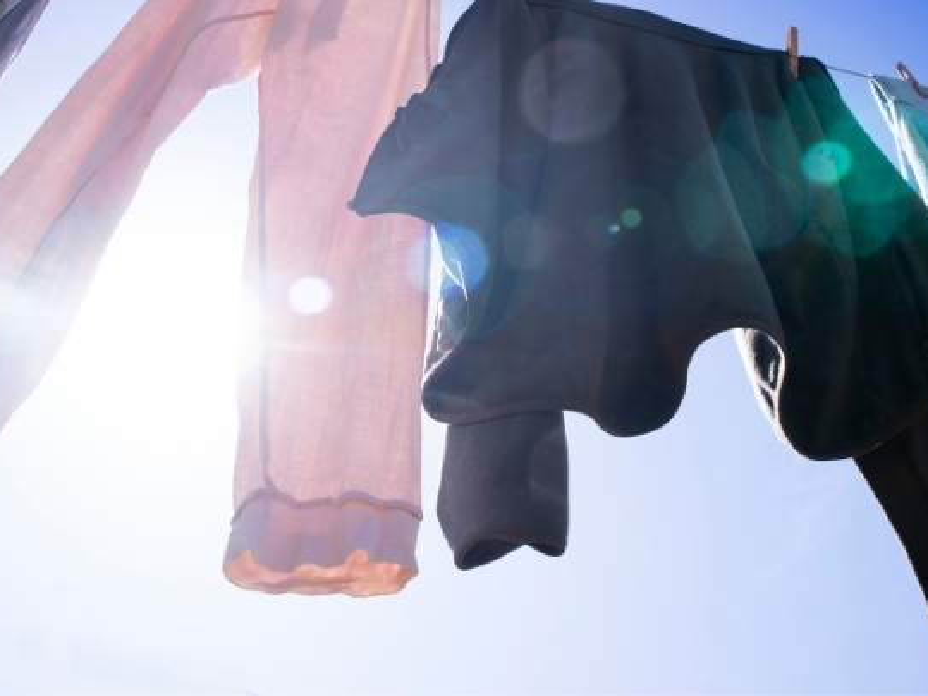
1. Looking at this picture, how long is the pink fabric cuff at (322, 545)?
0.150 m
